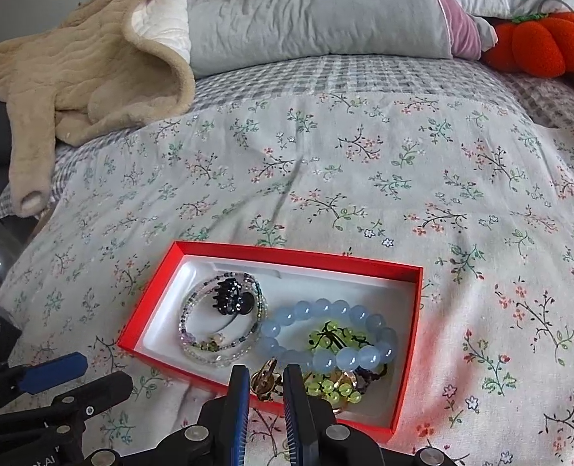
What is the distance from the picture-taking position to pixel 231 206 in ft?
1.128

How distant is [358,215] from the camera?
0.271 metres

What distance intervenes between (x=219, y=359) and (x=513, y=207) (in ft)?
1.021

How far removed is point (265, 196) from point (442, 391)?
25.5 centimetres

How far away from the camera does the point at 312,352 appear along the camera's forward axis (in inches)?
5.56

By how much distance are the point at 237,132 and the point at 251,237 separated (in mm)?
203

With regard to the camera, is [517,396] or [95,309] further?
[95,309]

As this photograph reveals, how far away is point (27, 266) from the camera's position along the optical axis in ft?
1.299

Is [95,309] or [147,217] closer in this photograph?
[95,309]

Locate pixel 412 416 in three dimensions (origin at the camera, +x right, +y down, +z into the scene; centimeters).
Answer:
(8.0, 10.7, 15.2)

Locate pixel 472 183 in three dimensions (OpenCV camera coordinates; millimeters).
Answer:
(199, -64, 290)

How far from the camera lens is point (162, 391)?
7.96 inches

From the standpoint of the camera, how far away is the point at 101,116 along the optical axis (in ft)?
2.322

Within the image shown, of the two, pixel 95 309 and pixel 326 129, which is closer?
pixel 95 309

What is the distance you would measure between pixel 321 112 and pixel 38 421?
41.6cm

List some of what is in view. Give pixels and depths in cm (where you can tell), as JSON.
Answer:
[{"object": "blue bead bracelet", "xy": [330, 329]}, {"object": "red box", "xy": [280, 252], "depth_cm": 19.5}, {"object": "beige fleece garment", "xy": [91, 70], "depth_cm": 70.9}]

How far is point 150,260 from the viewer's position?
0.307 meters

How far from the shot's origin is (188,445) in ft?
0.198
